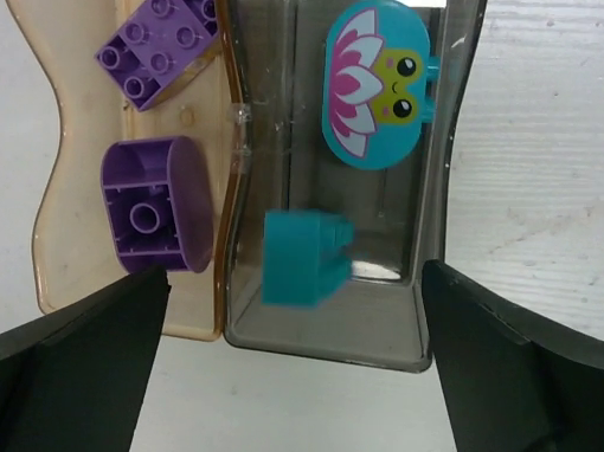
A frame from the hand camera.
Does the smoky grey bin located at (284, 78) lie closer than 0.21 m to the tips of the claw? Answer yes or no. Yes.
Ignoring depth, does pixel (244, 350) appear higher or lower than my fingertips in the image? Lower.
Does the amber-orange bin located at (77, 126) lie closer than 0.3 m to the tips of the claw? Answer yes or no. Yes.
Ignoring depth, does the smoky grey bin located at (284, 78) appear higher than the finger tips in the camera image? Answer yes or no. Yes.
